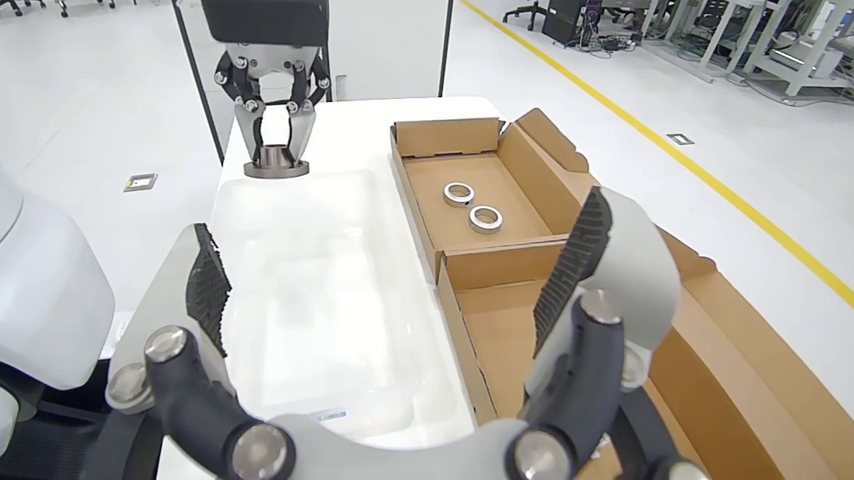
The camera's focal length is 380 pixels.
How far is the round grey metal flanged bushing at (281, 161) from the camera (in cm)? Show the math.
Real span ≈ 4.4 cm
Endpoints: (252, 161), (306, 161)
Span in the image = 306 - 252 = 54 px
Distance = focal length · real span / span in the image = 380 · 4.4 / 54 = 31.0 cm
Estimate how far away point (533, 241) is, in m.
0.465
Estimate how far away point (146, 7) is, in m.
3.754
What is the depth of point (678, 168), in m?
2.002
